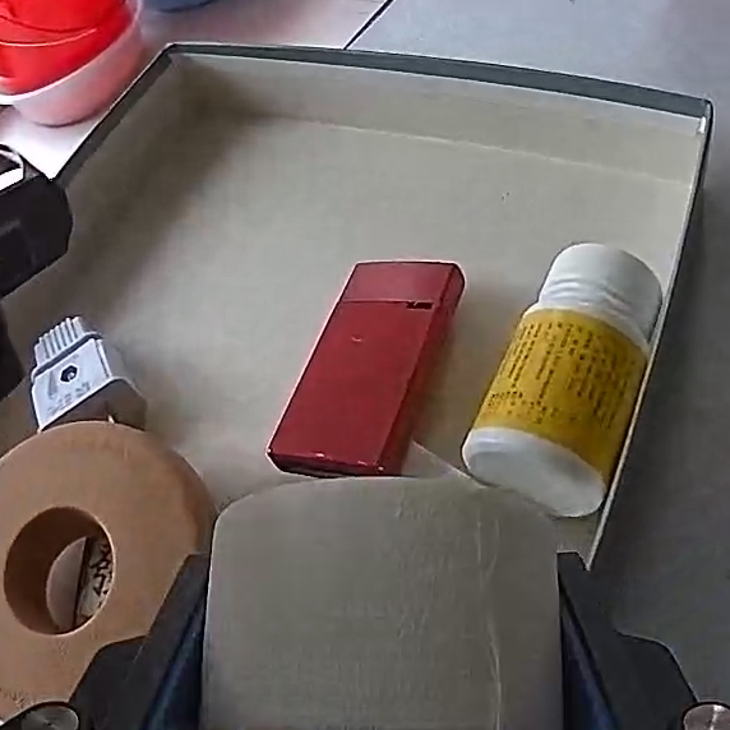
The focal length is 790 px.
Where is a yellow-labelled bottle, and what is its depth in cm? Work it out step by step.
Position in the image: (568, 380)
Endpoints: (506, 346), (635, 405)
Apparent size = sqrt((635 - 506)**2 + (405 - 346)**2) = 142 px
Actual size ~ 3.3 cm
Depth = focal length * actual size / apparent size = 790 * 3.3 / 142 = 18.4 cm
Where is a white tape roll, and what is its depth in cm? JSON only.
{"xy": [383, 610], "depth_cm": 8.1}
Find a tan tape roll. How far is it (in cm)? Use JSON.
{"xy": [77, 559], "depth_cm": 19.6}
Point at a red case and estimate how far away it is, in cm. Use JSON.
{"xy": [370, 368], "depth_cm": 20.3}
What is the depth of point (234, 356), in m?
0.236
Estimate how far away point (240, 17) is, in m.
1.314
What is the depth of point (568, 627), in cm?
9.3
